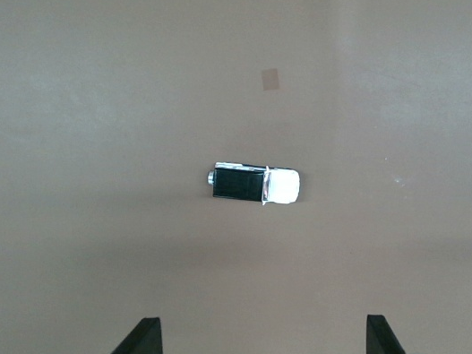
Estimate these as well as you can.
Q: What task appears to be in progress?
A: The gripper appears to be positioned to approach the small dark and white object.
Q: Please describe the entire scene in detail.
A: The photo looks down on a plain brownish-grey surface with a small object lying near the middle, which has a very dark section, a white end and shiny silvery trim. A small, slightly darker square mark is visible on the surface above the object. Two dark gripper fingertips appear at the bottom edge of the photo.
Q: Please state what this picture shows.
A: The picture shows a small dark and white object with silvery trim on a plain brownish-grey surface, with two dark gripper fingertips at the bottom edge.
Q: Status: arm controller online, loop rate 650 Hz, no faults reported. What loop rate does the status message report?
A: The reported loop rate is 650 Hz.
Q: The point seen at (256, 184): left or right of the hand?
A: left
Q: What depth would a depth sensor at the camera report for the point seen at (256, 184)? (Unit: cm)
A: 50.0
